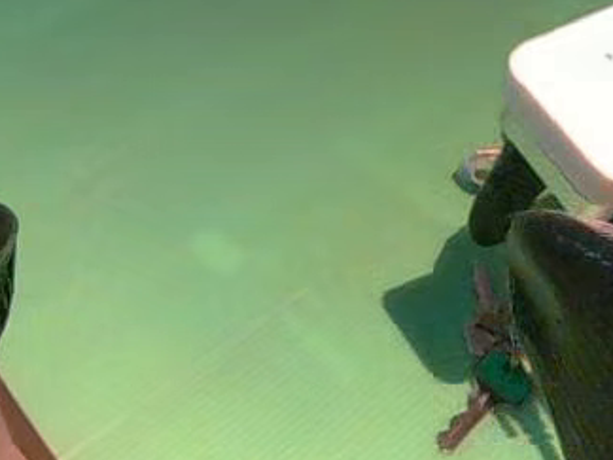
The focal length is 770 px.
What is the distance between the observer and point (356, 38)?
452 mm

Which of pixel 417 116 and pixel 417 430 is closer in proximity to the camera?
pixel 417 430

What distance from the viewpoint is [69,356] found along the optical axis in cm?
29.0

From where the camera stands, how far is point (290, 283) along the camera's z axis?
325 mm

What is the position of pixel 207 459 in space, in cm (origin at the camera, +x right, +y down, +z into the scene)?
(-3.5, 8.0, 26.9)

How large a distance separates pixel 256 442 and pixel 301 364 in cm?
3.7

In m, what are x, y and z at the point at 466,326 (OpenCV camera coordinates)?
(0.062, 0.038, 0.317)

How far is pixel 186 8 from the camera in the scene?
46.5 cm

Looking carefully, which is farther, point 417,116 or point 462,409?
point 417,116

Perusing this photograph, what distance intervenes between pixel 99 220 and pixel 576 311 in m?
0.278

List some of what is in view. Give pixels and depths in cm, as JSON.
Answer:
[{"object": "keys", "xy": [492, 371], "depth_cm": 29.7}]

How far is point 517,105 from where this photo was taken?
0.198 metres

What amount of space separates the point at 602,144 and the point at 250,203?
0.644ft

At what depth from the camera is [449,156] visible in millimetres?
386

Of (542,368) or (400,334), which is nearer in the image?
(542,368)

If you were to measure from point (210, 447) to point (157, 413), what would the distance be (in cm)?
2.3

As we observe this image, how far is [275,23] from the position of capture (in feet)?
1.505

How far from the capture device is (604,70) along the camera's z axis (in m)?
0.190
